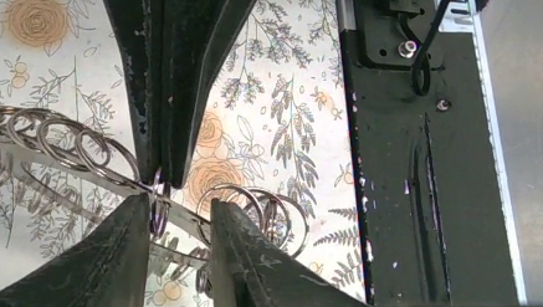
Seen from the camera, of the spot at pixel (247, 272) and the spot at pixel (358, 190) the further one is the spot at pixel (358, 190).
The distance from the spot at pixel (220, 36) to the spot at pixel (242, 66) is 27 centimetres.
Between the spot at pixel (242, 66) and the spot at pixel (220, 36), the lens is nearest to the spot at pixel (220, 36).
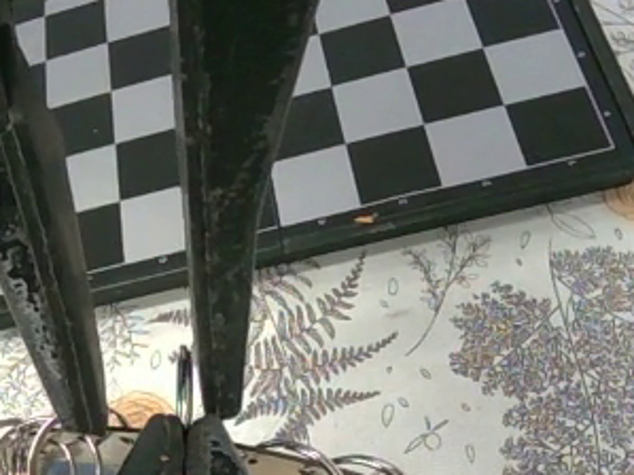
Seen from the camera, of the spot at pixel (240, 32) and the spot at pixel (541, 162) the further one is the spot at pixel (541, 162).
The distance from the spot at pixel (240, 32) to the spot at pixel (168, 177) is 32 centimetres.
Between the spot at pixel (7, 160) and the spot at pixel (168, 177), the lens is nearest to the spot at pixel (7, 160).
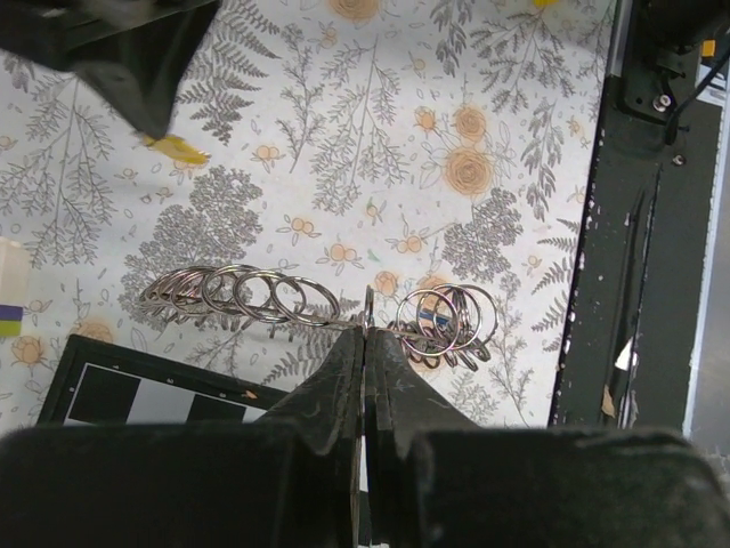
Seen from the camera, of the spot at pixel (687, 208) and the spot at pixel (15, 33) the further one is the spot at pixel (687, 208).
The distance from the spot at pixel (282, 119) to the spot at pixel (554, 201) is 24 centimetres.
